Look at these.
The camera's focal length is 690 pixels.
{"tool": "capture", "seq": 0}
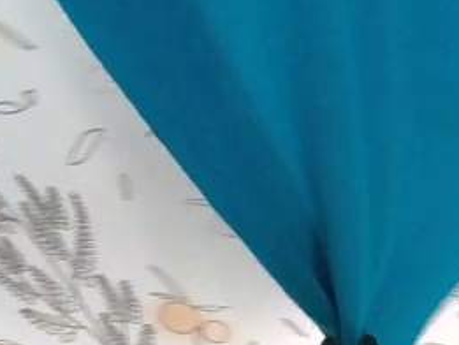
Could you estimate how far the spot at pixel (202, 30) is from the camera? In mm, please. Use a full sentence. Measured from the camera, the spot at pixel (202, 30) is 162 millimetres away.
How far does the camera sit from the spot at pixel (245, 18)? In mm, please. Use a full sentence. Relative to the camera, the spot at pixel (245, 18) sits at a depth of 159 millimetres.
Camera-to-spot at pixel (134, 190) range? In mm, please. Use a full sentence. The estimated depth of the spot at pixel (134, 190) from the camera is 184 millimetres.
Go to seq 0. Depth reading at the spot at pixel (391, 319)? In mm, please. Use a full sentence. The distance from the camera to the spot at pixel (391, 319) is 184 millimetres.
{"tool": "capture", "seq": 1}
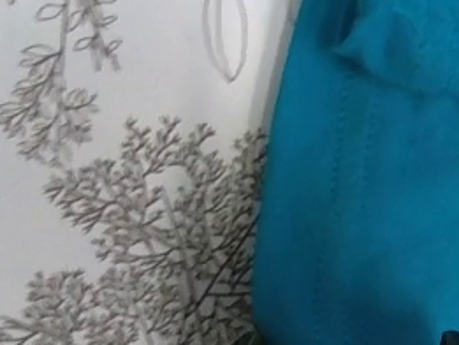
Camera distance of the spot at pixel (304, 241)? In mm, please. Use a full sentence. The spot at pixel (304, 241) is at a depth of 145 millimetres.
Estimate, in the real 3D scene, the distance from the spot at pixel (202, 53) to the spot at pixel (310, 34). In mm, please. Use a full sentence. Between the spot at pixel (202, 53) and the spot at pixel (310, 34), the distance is 22 millimetres.
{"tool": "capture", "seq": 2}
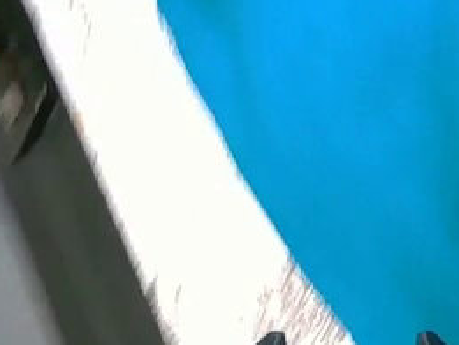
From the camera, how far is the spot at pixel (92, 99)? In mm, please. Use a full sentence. The range from the camera to the spot at pixel (92, 99) is 391 millimetres.
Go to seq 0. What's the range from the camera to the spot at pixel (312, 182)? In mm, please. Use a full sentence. From where the picture was taken, the spot at pixel (312, 182) is about 169 millimetres away.
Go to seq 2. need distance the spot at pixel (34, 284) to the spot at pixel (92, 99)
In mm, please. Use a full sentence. In the real scene, the spot at pixel (34, 284) and the spot at pixel (92, 99) are separated by 143 millimetres, point to point.
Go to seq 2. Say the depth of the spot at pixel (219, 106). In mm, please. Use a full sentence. From the look of it, the spot at pixel (219, 106) is 267 millimetres from the camera.
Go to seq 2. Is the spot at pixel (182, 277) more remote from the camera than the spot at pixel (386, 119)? yes
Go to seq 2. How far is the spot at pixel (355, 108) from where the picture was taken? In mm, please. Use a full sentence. The distance from the camera to the spot at pixel (355, 108) is 208 millimetres.
